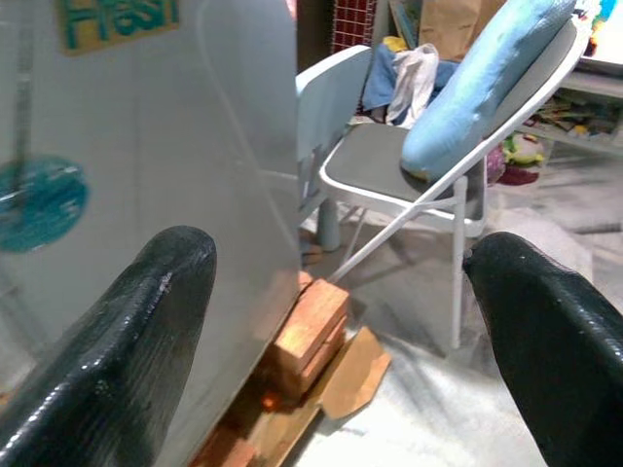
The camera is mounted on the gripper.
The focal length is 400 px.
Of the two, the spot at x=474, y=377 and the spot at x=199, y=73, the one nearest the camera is the spot at x=199, y=73.
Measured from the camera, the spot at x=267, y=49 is 464 millimeters away.
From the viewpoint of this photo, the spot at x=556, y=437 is 72 millimeters away.
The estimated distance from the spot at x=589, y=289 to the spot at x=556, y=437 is 28 millimeters.
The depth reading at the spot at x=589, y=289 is 70 millimeters.
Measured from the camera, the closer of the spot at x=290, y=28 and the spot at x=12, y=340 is the spot at x=12, y=340.
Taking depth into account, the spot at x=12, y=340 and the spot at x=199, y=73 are 267 millimeters apart.
